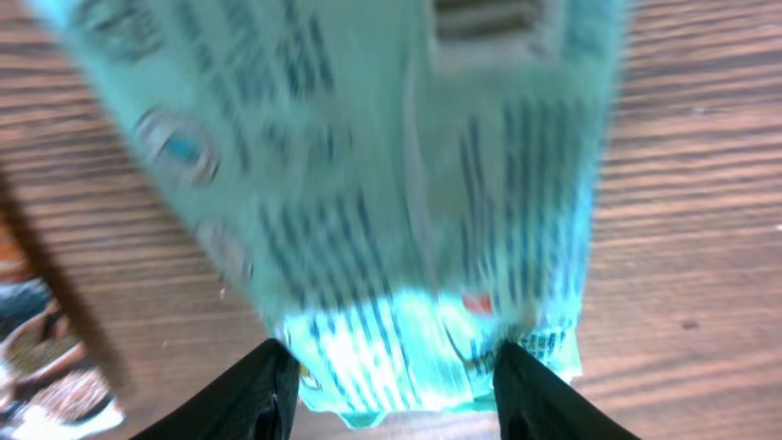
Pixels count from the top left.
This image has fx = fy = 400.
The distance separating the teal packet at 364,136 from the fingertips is 0.05 meters.
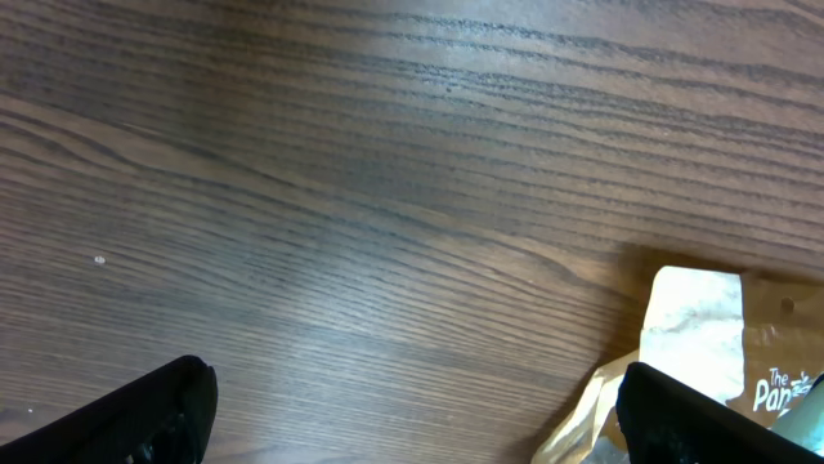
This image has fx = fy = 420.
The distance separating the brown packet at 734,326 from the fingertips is 0.17 meters.
